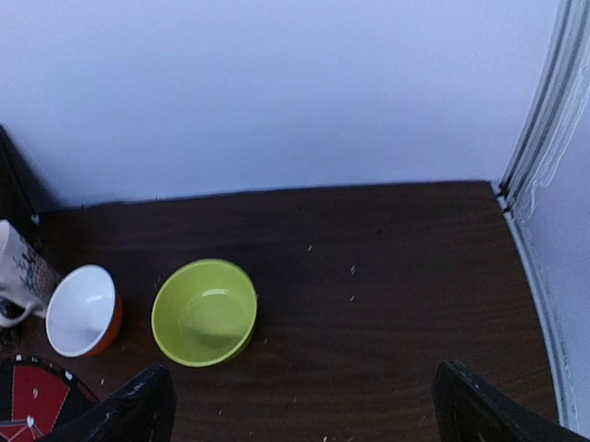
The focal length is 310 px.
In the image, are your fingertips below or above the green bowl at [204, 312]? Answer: Below
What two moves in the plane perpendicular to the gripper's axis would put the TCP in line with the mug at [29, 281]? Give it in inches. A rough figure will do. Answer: Left 14 inches and down 4 inches
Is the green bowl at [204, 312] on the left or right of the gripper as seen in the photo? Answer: Left
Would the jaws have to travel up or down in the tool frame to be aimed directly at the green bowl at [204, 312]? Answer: Down
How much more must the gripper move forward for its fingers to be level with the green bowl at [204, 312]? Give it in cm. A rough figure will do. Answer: Approx. 20 centimetres
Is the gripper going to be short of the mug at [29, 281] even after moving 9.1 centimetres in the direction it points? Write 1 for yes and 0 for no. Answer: 1
